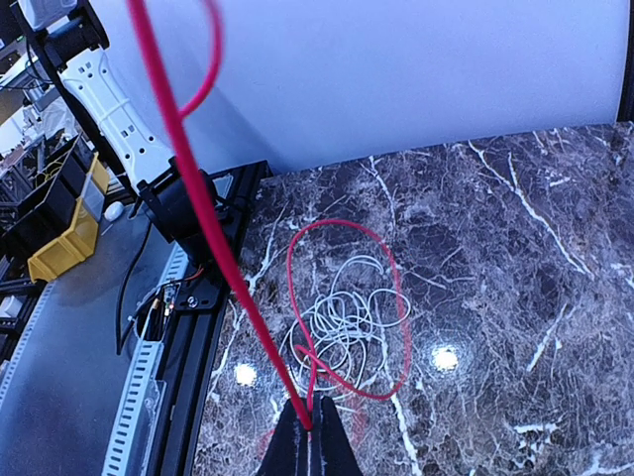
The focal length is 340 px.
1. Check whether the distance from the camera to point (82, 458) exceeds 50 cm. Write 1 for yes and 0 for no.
0
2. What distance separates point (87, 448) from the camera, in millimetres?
305 mm
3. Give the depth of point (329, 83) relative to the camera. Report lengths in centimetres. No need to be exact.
49 cm
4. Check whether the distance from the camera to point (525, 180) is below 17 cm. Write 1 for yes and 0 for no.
0
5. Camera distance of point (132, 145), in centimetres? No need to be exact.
34 cm
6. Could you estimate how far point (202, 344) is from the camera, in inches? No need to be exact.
15 in
